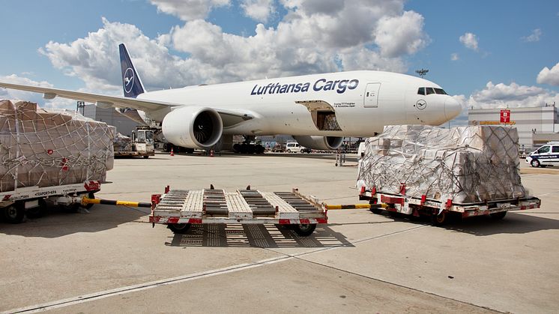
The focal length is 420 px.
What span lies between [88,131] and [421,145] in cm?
611

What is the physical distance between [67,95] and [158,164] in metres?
10.6

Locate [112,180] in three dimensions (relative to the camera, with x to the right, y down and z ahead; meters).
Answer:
(-4.79, 0.67, 12.14)

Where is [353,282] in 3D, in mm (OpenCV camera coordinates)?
(751, 1274, 4301)

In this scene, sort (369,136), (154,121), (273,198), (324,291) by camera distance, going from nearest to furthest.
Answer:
(324,291) → (273,198) → (369,136) → (154,121)

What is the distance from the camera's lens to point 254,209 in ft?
19.9

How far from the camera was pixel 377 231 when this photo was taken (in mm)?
6859

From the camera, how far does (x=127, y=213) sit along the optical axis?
25.6 feet

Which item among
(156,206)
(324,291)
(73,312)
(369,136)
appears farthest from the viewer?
(369,136)

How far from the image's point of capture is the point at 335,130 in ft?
74.7

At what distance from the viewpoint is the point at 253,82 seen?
28.0 metres

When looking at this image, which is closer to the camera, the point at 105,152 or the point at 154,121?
the point at 105,152

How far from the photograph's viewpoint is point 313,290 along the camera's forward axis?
404 centimetres

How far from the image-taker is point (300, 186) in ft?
39.0

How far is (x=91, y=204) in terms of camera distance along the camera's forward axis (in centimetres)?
816

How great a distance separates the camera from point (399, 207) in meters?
7.60

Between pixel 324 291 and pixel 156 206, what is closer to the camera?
pixel 324 291

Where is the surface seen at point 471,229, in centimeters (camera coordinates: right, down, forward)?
(324, 122, 712)

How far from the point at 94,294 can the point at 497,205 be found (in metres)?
6.39

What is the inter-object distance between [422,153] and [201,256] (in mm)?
4430

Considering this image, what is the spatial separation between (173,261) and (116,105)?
25258mm

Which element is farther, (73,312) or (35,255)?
(35,255)

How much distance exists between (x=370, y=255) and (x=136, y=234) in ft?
10.9
